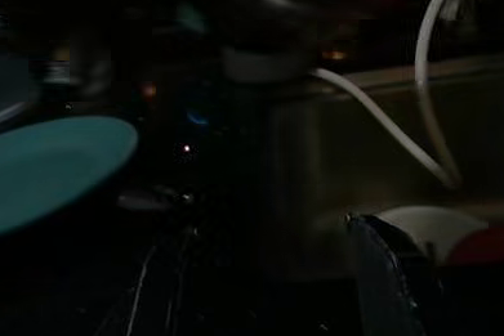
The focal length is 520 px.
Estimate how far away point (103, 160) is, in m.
0.396
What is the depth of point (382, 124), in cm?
53.6
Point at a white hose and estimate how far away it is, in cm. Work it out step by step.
Pixel: (325, 74)
Endpoints: (320, 68), (449, 175)
Apparent size = √((449 − 320)² + (175 − 68)²) = 168 px
Actual size ≈ 17.7 cm
Depth = focal length × actual size / apparent size = 520 × 17.7 / 168 = 54.8 cm
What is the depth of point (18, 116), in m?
0.513
